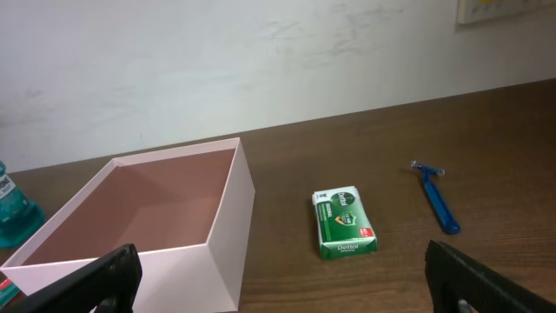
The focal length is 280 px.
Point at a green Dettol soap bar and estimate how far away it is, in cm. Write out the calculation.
Location: (346, 233)
Endpoints: (318, 226), (366, 218)
Size in pixels = √((366 − 318)² + (226 − 218)²) = 49 px
True size ≈ 5.2 cm
Distance from the camera = focal length × true size / size in pixels = 280 × 5.2 / 49 = 29.7 cm
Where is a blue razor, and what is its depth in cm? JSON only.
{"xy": [450, 227], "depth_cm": 29.3}
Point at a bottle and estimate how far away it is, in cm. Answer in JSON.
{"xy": [22, 214], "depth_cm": 44.5}
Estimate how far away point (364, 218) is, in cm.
30.1
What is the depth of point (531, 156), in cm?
37.7
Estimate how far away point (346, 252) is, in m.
0.288
